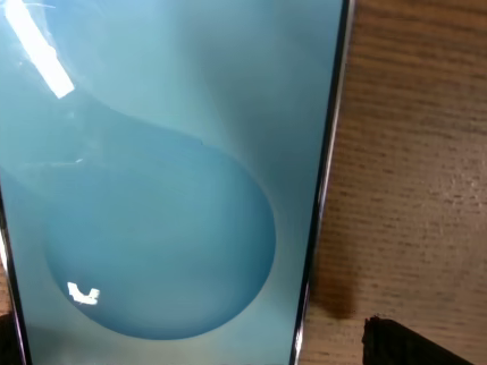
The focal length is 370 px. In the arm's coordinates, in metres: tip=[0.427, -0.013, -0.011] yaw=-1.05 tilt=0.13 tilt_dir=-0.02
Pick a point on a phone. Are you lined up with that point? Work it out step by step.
Phone: at (157, 101)
Spot straight below the gripper: (197, 335)
Error right in the image ≈ -0.008 m
Error up in the image ≈ 0.059 m
Image right, in the arm's axes = (cos(yaw), sin(yaw)) = (cos(-1.05), sin(-1.05)) = (0.498, -0.867)
Image up, in the arm's axes = (-sin(yaw), cos(yaw)) = (0.867, 0.498)
Move = error right · image right + error up · image up = -0.008 · (0.498, -0.867) + 0.059 · (0.867, 0.498) = (0.047, 0.036) m
Target = tip + move = (0.427, -0.013) + (0.047, 0.036) = (0.474, 0.023) m
Distance to move = √(0.047² + 0.036²) = 0.059 m
Lined up (within 0.02 m)? 0.059 ≥ 0.02, so no
